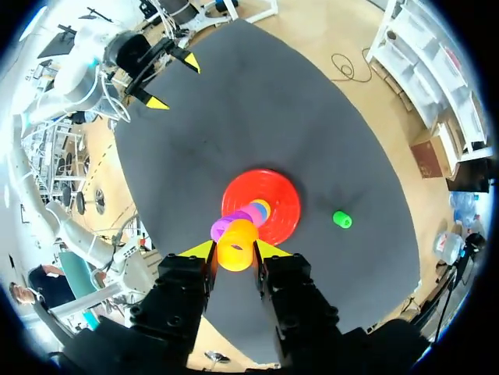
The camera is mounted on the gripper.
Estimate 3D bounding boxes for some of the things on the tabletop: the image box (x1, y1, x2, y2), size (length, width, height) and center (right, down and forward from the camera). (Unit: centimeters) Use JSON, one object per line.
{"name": "green cup", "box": [332, 210, 352, 229], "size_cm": [3.2, 2.7, 5.1], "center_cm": [19.0, 6.6, 30.0]}

